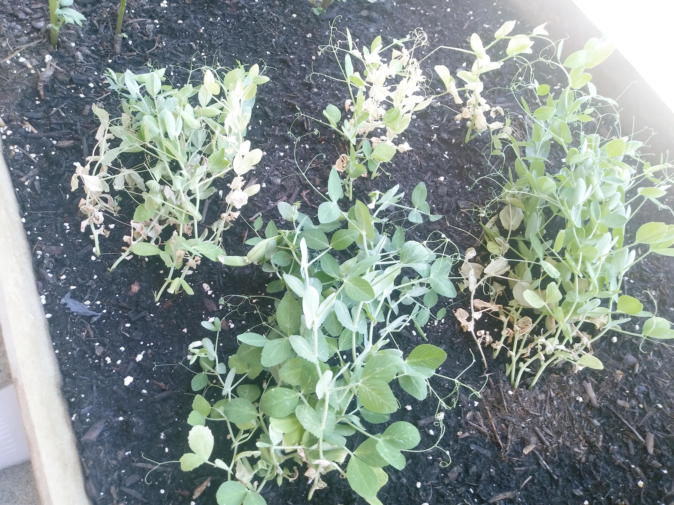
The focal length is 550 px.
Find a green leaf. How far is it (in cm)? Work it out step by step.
Pixel: (362, 478)
Edges: (350, 458), (373, 497)
Size in pixels = √((373 - 350)² + (497 - 458)²) = 45 px
Actual size ≈ 3.6 cm
Depth = focal length × actual size / size in pixels = 550 × 3.6 / 45 = 44.0 cm
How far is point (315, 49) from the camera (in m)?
0.671
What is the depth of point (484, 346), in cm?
57.5
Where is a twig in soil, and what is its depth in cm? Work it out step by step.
Pixel: (494, 428)
Edges: (485, 405), (503, 450)
Size in pixels = √((503 - 485)² + (450 - 405)²) = 48 px
Actual size ≈ 4.7 cm
Depth = focal length × actual size / size in pixels = 550 × 4.7 / 48 = 53.9 cm
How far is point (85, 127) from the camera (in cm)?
59.3
